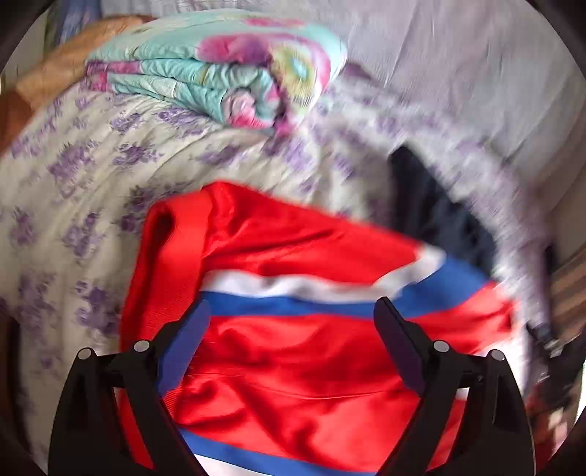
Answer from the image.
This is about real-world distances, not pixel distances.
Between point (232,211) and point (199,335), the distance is 9.3 cm.
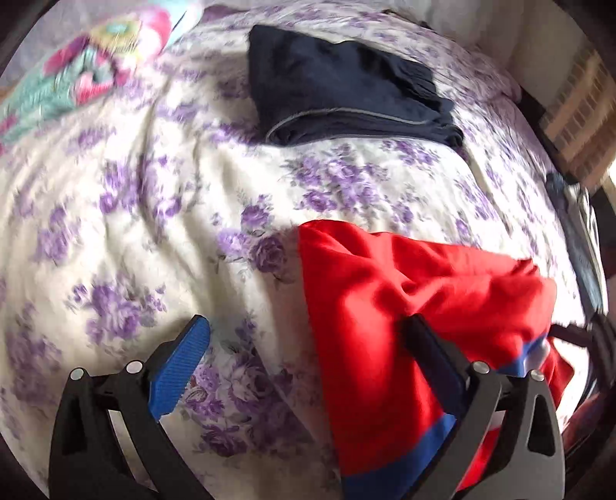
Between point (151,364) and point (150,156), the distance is 14.9 cm.
